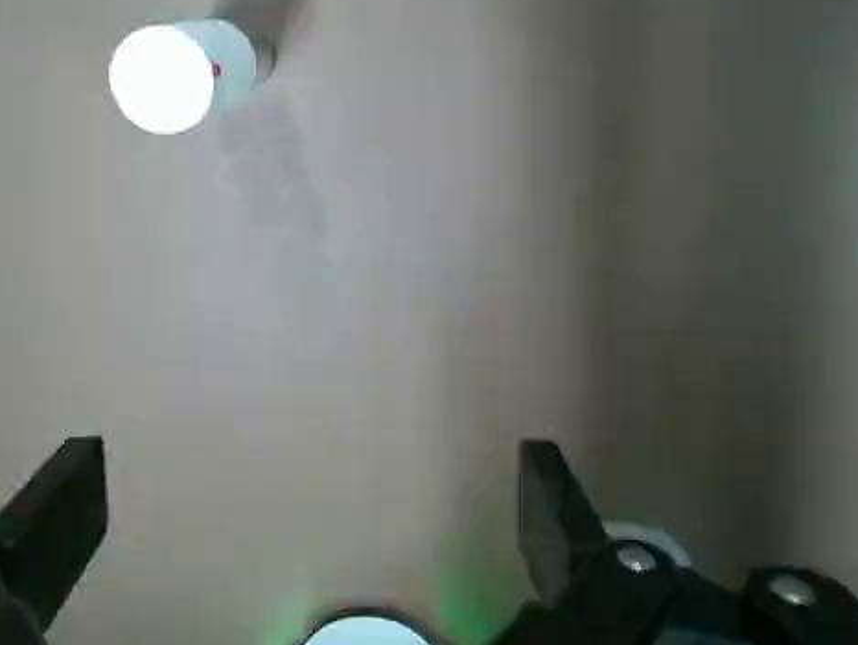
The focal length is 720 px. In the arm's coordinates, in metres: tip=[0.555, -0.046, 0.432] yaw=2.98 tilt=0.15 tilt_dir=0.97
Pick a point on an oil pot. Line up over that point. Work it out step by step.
Oil pot: pixel (177, 72)
Spot straight below the gripper: (388, 140)
Error right in the image ≈ -0.113 m
Error up in the image ≈ 0.065 m
Image right, in the arm's axes = (cos(yaw), sin(yaw)) = (cos(2.98), sin(2.98)) = (-0.987, 0.161)
Image up, in the arm's axes = (-sin(yaw), cos(yaw)) = (-0.161, -0.987)
Move = error right · image right + error up · image up = -0.113 · (-0.987, 0.161) + 0.065 · (-0.161, -0.987) = (0.101, -0.082) m
New position = tip + move = (0.555, -0.046) + (0.101, -0.082) = (0.656, -0.128) m
Length of the move = √(0.101² + (-0.082)²) = 0.130 m
Lined up before moving (within 0.02 m)? 0.130 ≥ 0.02, so no
